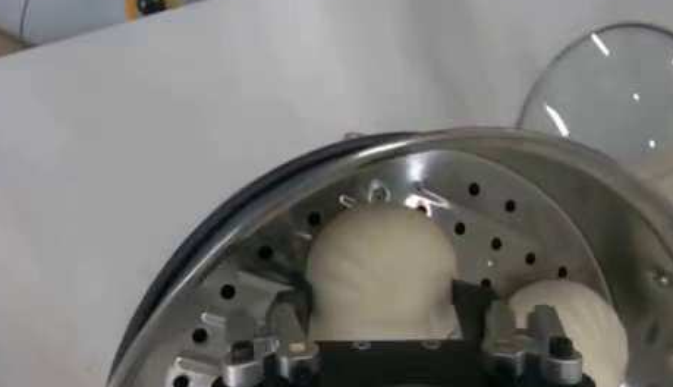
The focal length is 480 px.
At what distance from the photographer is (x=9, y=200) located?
335mm

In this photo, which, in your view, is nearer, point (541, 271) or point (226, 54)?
point (541, 271)

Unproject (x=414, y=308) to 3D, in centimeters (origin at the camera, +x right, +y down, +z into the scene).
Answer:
(3.6, 5.3, 22.2)

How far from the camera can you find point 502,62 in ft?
1.39

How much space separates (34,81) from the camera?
0.33 m

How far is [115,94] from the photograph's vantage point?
34.7 cm

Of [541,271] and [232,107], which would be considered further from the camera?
[232,107]

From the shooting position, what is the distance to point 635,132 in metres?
0.46

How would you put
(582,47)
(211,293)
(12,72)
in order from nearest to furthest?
(211,293), (12,72), (582,47)

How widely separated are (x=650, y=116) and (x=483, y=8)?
0.21m

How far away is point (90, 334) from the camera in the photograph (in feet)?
1.15

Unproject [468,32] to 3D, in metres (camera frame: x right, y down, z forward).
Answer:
(0.116, -0.141, 0.415)

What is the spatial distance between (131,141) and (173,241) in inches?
3.06

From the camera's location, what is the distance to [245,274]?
25.5cm

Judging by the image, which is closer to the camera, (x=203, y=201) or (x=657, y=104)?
(x=203, y=201)

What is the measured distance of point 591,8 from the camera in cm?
44.5

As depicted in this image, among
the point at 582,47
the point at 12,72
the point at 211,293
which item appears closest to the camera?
the point at 211,293

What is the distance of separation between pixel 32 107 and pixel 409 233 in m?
0.27

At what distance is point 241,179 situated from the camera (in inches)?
14.61

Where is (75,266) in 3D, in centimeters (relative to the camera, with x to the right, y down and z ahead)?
(-18.1, 5.0, 34.6)

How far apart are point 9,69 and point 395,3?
28.6 cm

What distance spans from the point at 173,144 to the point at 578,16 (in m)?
0.38

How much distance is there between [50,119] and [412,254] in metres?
0.27
